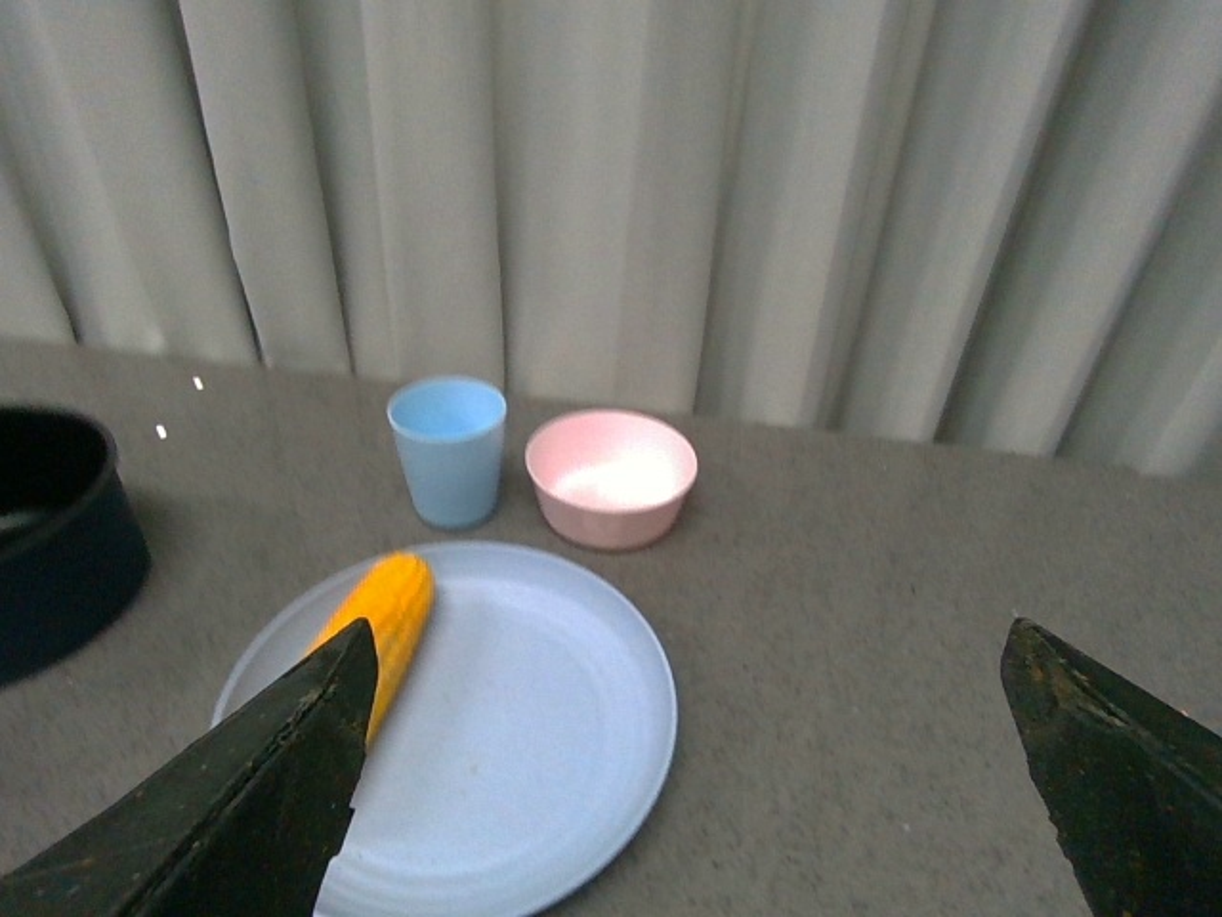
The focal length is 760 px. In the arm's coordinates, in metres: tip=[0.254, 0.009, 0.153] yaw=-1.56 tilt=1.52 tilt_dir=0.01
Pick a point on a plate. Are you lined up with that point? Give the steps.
Plate: at (520, 759)
Spot straight below the gripper: below the image
Error right in the image: about -0.042 m
Error up in the image: about 0.168 m
Image right, in the arm's axes = (cos(yaw), sin(yaw)) = (cos(-1.56), sin(-1.56)) = (0.011, -1.000)
Image up, in the arm's axes = (-sin(yaw), cos(yaw)) = (1.000, 0.011)
Move = error right * image right + error up * image up = -0.042 * (0.011, -1.000) + 0.168 * (1.000, 0.011) = (0.168, 0.044) m
Target = tip + move = (0.254, 0.009) + (0.168, 0.044) = (0.422, 0.053) m
Distance to move = sqrt(0.168^2 + 0.044^2) = 0.174 m
Lined up (within 0.02 m)? 0.174 >= 0.02, so no
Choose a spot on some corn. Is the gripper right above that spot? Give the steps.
Corn: at (392, 597)
Spot straight below the gripper: below the image
Error right in the image: about -0.117 m
Error up in the image: about 0.236 m
Image right, in the arm's axes = (cos(yaw), sin(yaw)) = (cos(-1.56), sin(-1.56)) = (0.011, -1.000)
Image up, in the arm's axes = (-sin(yaw), cos(yaw)) = (1.000, 0.011)
Move = error right * image right + error up * image up = -0.117 * (0.011, -1.000) + 0.236 * (1.000, 0.011) = (0.235, 0.120) m
Target = tip + move = (0.254, 0.009) + (0.235, 0.120) = (0.489, 0.129) m
Distance to move = sqrt(0.235^2 + 0.120^2) = 0.264 m
Lined up (within 0.02 m)? 0.264 >= 0.02, so no
